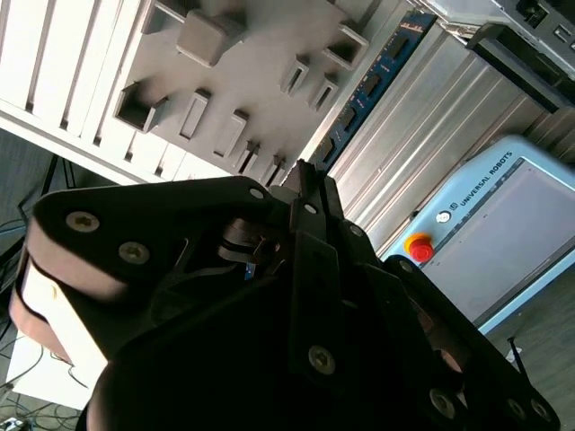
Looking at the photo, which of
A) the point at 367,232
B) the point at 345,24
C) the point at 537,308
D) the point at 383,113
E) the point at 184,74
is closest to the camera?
the point at 345,24

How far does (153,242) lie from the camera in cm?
8.1

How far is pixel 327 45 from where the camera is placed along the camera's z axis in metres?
0.364

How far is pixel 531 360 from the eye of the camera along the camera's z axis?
1.905 metres

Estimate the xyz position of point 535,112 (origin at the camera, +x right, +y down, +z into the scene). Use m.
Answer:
(0.285, -0.115, 0.403)

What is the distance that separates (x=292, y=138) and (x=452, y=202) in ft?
0.682

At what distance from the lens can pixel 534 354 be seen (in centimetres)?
187.8

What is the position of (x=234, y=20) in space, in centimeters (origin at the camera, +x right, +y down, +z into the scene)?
(-5.1, -19.2, 35.3)

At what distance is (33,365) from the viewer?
1.639 meters

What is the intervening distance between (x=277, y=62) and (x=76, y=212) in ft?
1.106

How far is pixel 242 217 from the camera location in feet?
0.371

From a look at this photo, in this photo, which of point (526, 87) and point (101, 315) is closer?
point (101, 315)

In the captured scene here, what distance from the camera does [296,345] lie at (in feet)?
0.223

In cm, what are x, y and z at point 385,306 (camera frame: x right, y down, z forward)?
(2.5, 2.4, 9.0)

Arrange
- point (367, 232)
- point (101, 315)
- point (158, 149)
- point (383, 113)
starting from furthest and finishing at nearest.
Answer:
point (367, 232) > point (158, 149) > point (383, 113) > point (101, 315)

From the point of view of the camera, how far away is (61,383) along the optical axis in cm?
171.0

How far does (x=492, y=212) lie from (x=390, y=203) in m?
0.124

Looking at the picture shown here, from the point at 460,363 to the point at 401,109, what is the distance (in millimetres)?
354

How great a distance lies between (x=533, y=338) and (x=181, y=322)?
89.04 inches

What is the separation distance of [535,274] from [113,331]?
0.590m

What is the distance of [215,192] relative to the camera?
108 mm

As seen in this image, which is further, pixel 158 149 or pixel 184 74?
pixel 158 149

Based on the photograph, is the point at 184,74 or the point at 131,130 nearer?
the point at 184,74
